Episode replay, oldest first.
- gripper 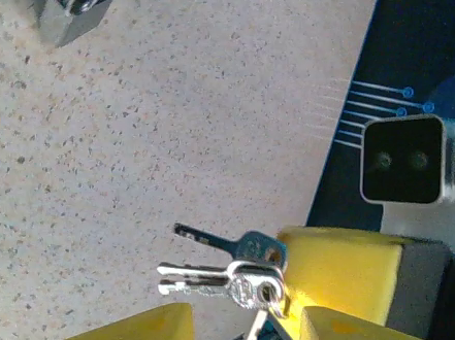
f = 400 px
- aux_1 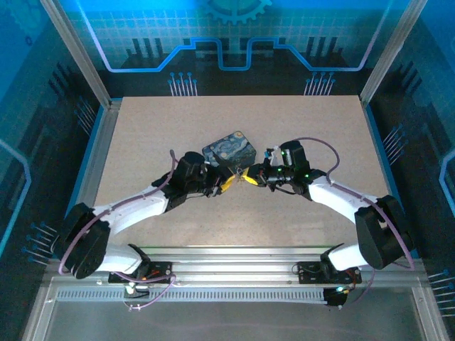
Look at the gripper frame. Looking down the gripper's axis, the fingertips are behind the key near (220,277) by 2.5 cm.
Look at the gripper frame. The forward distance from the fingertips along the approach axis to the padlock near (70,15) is 11.1 cm.
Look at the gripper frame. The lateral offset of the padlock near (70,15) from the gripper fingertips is 7.4 cm to the left.
